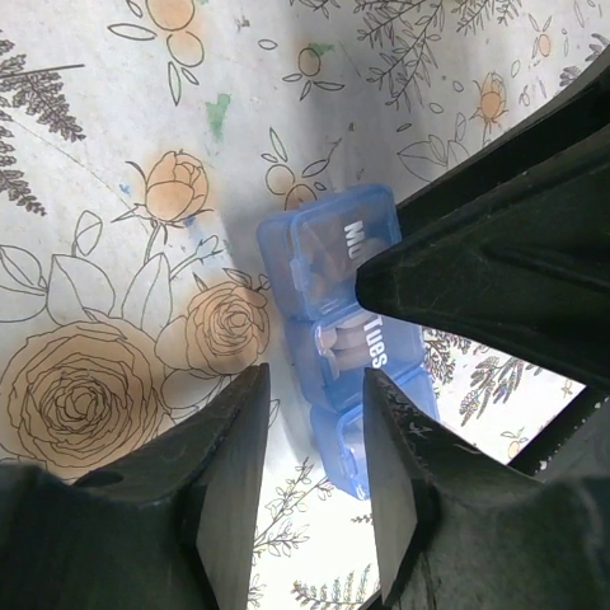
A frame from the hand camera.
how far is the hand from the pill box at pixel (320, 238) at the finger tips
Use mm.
About 39 mm from the pill box at pixel (320, 238).
